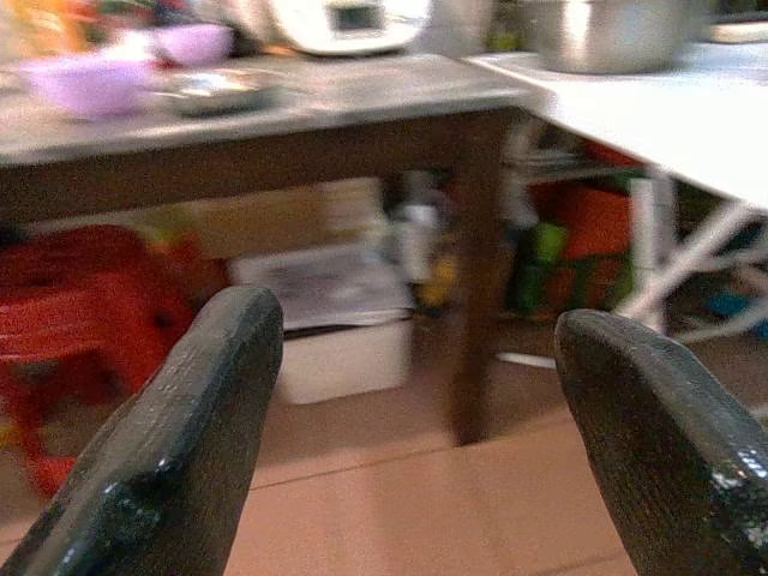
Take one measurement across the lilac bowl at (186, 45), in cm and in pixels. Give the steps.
Real size ≈ 14.9 cm
Edge pixels: (156, 45), (232, 45)
Size in the image = 232 - 156 = 76 px
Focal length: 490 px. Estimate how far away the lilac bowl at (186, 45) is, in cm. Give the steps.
Distance from the camera = focal length × real size / size in the image = 490 × 14.9 / 76 = 96.1 cm
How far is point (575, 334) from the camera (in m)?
0.096
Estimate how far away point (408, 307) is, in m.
1.065
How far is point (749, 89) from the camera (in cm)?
55.2
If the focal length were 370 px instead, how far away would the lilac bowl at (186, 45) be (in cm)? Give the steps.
Distance from the camera = focal length × real size / size in the image = 370 × 14.9 / 76 = 72.5 cm
